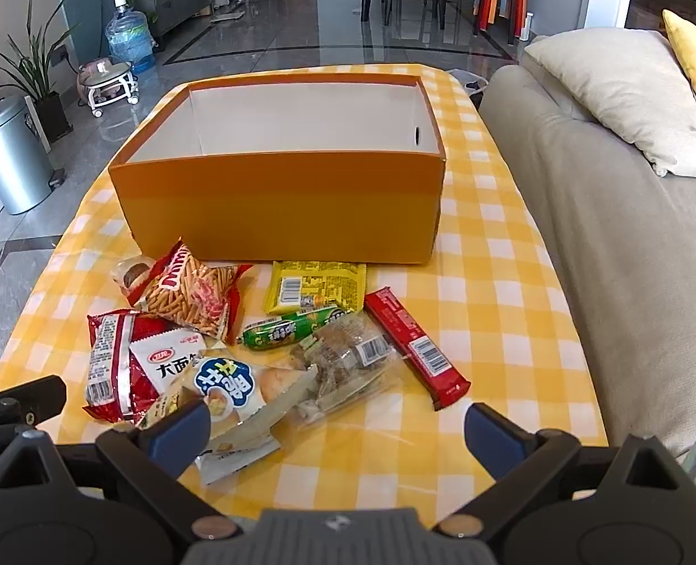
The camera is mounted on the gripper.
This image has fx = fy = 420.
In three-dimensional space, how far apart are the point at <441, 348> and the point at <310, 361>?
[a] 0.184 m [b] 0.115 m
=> b
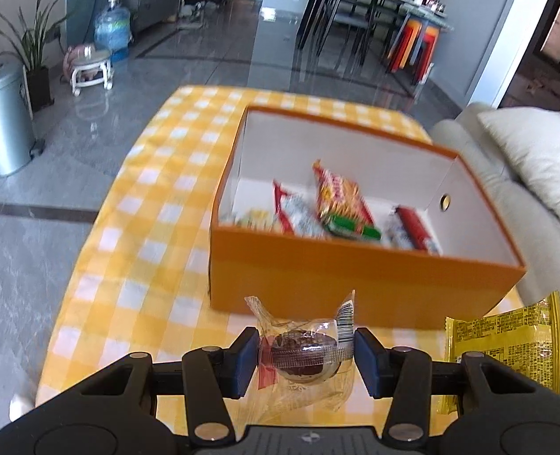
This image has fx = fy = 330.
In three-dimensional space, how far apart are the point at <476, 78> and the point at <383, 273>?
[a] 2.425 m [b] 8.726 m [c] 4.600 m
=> a
